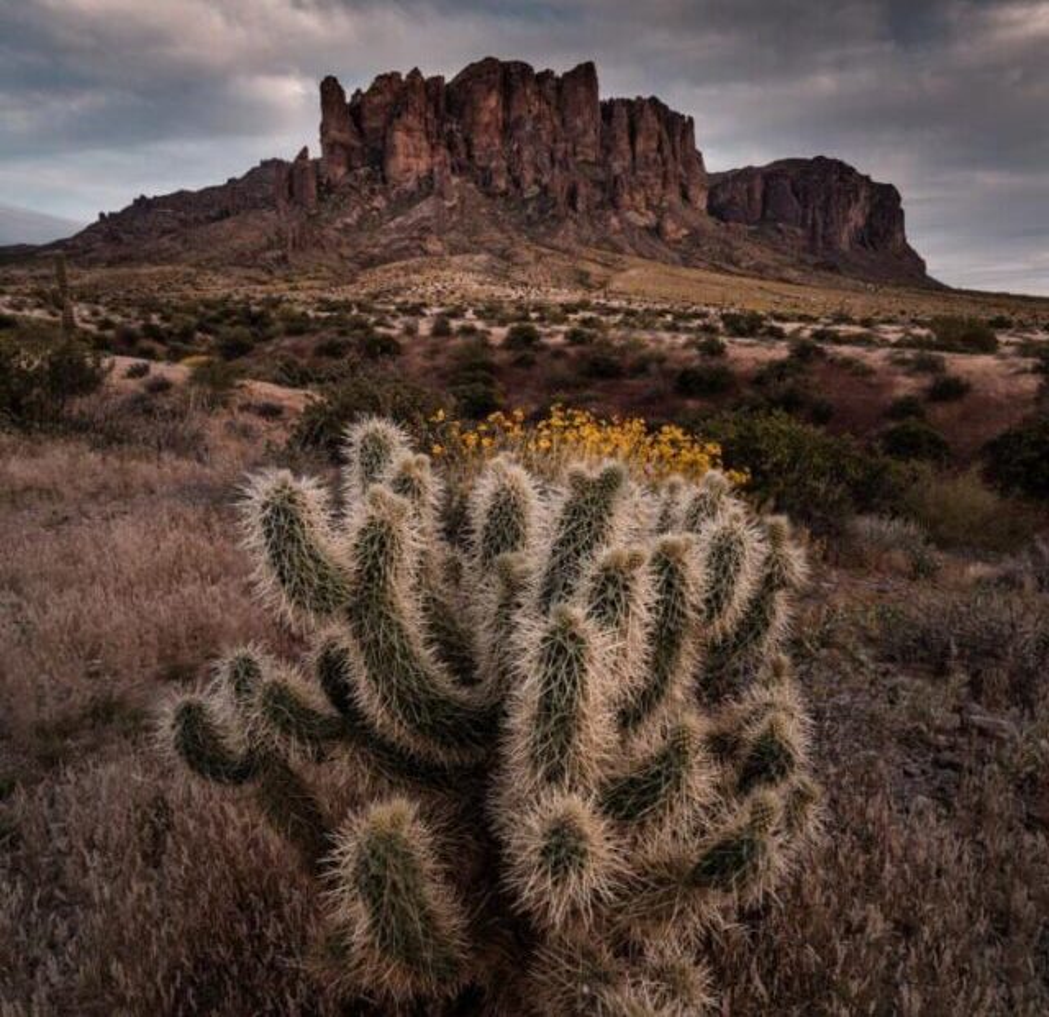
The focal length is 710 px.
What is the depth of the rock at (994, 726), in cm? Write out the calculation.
Edges: (964, 719), (1018, 732)
Actual size ≈ 29.9 cm
Size in pixels = √((1018 − 964)² + (732 − 719)²) = 56 px
Depth = focal length × actual size ÷ size in pixels = 710 × 29.9 ÷ 56 = 379.1 cm
